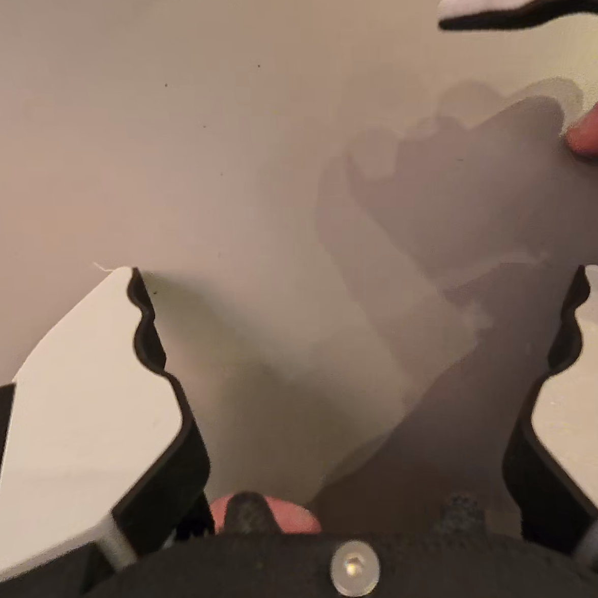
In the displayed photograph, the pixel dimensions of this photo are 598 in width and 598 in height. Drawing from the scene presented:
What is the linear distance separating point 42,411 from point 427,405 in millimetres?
100

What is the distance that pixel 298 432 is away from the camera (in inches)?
5.32

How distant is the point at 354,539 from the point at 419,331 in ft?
0.281

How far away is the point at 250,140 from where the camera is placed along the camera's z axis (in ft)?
0.454

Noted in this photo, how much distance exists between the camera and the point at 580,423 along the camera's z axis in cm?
6.5

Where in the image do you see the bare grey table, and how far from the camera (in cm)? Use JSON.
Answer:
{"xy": [134, 59], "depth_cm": 14.4}

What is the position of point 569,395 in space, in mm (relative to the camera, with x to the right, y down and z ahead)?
(50, 18, 69)

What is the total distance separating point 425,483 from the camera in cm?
12.9

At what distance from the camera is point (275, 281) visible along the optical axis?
137mm

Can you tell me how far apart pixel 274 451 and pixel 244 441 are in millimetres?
10

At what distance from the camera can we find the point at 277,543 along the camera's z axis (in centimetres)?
5.3

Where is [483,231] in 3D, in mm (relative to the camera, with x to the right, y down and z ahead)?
(61, -22, 126)

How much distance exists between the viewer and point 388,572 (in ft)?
0.160

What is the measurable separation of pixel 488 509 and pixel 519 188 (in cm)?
10.4

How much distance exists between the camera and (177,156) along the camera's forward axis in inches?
5.59
